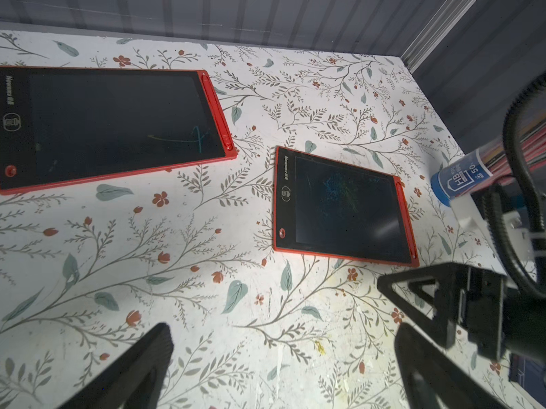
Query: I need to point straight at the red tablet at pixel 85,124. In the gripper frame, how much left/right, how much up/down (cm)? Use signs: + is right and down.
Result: [-21.4, -4.7]
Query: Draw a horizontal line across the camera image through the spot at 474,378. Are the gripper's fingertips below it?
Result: no
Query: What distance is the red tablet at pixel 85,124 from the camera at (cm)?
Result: 25.0
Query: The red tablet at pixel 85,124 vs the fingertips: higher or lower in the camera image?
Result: higher
